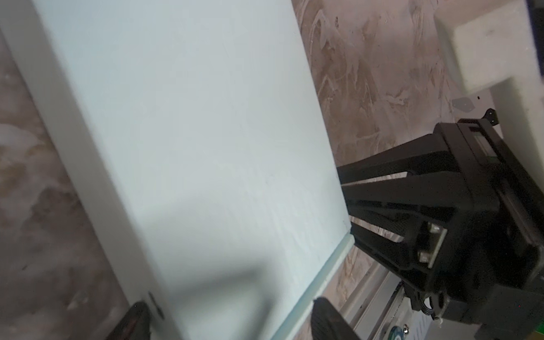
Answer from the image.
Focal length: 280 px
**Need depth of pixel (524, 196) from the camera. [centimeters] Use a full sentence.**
The range from the camera to pixel (524, 196) is 13.8 centimeters.

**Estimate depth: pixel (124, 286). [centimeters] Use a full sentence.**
In this image, the depth of pixel (124, 286) is roughly 9.7 centimeters.

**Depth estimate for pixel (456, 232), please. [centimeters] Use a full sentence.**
From the lens, pixel (456, 232) is about 13.9 centimeters away.

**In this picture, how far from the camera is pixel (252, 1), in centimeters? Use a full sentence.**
Looking through the camera, pixel (252, 1) is about 10.5 centimeters away.

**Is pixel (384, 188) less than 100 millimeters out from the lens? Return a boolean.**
False

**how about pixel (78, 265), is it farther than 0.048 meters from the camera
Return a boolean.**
True

